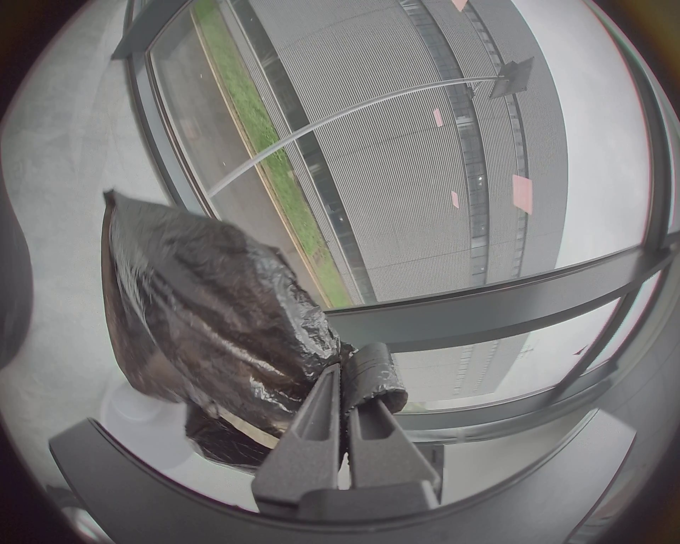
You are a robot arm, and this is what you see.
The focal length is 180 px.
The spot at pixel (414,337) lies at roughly 50.2 centimeters from the camera.
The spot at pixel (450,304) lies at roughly 54.3 centimeters from the camera.
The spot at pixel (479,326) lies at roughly 44.3 centimeters from the camera.
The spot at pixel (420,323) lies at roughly 53.4 centimeters from the camera.
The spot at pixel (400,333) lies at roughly 53.3 centimeters from the camera.
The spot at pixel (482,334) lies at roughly 43.2 centimeters from the camera.
